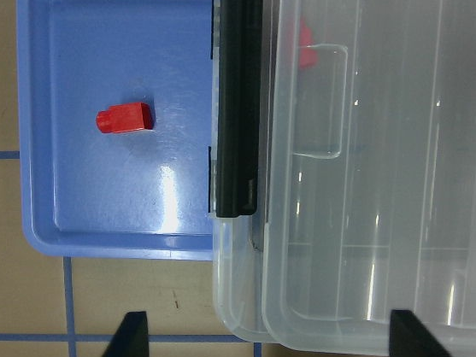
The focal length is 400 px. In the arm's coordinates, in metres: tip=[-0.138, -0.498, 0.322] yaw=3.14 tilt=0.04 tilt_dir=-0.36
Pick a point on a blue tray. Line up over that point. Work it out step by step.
Blue tray: at (115, 34)
Where the gripper would land: (261, 195)
Error right in the image ≈ -0.171 m
Error up in the image ≈ 0.195 m
Image right, in the arm's axes = (cos(yaw), sin(yaw)) = (cos(3.14), sin(3.14)) = (-1.000, 0.002)
Image up, in the arm's axes = (-sin(yaw), cos(yaw)) = (-0.002, -1.000)
Move = error right · image right + error up · image up = -0.171 · (-1.000, 0.002) + 0.195 · (-0.002, -1.000) = (0.171, -0.195) m
New position = tip + move = (-0.138, -0.498) + (0.171, -0.195) = (0.033, -0.693) m
Length of the move = √(0.171² + (-0.195)²) = 0.259 m
Already lined up (within 0.02 m)? 0.259 ≥ 0.02, so no
